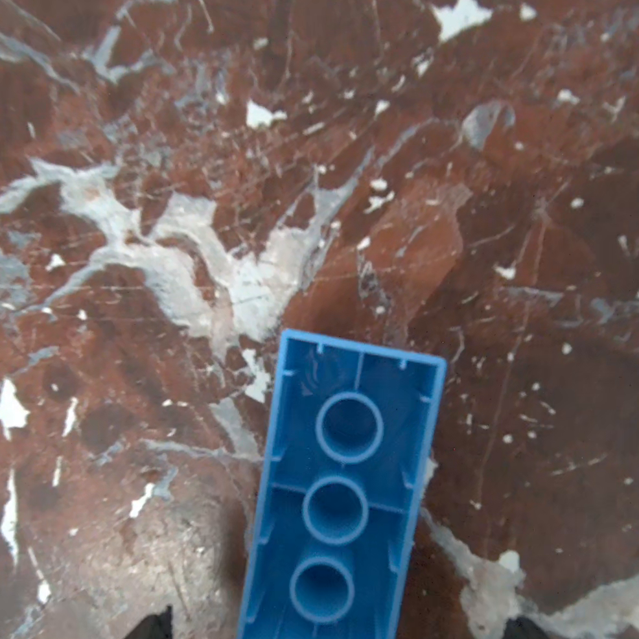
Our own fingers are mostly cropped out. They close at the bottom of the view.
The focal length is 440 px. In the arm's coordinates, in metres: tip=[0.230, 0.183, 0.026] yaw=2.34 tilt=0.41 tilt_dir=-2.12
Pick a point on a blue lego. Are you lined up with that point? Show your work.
Blue lego: at (357, 395)
Spot straight below the gripper: (325, 636)
Gap right in the picture ≈ 0.007 m
Gap up in the picture ≈ 0.049 m
Picture right, in the arm's axes = (cos(yaw), sin(yaw)) = (cos(2.34), sin(2.34)) = (-0.696, 0.718)
Picture up, in the arm's axes = (-sin(yaw), cos(yaw)) = (-0.718, -0.696)
Move = gap right × picture right + gap up × picture up = 0.007 × (-0.696, 0.718) + 0.049 × (-0.718, -0.696) = (-0.040, -0.029) m
Target = tip + move = (0.230, 0.183) + (-0.040, -0.029) = (0.190, 0.154) m
Length of the move = √((-0.040)² + (-0.029)²) = 0.049 m
Lined up (within 0.02 m)? 0.049 ≥ 0.02, so no
